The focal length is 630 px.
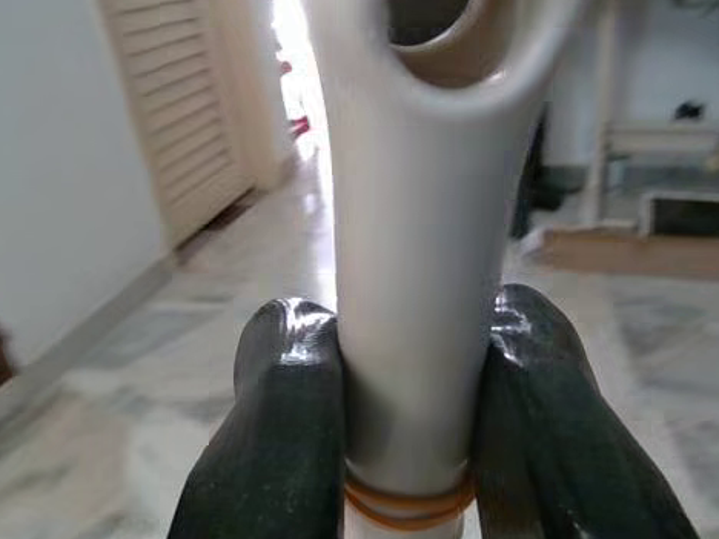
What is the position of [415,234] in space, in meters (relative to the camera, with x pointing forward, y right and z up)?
(0.067, 0.006, 0.004)

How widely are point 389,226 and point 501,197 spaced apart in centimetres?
1.4

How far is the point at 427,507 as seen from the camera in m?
0.092

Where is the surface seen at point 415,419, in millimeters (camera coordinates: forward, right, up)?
(81, 7, -20)

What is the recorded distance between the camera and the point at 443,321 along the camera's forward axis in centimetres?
7.4

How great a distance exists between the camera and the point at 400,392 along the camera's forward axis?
7.9 centimetres

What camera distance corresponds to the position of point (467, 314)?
0.248 ft

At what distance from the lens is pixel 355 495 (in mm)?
89

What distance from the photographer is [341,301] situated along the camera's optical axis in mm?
80

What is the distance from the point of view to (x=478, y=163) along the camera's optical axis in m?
0.065

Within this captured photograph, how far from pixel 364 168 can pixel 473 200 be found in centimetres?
1.2

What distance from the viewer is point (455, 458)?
0.089 metres

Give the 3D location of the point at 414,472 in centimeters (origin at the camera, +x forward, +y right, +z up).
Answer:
(8.6, 0.8, -2.8)

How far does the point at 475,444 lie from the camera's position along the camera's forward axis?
8.9 centimetres
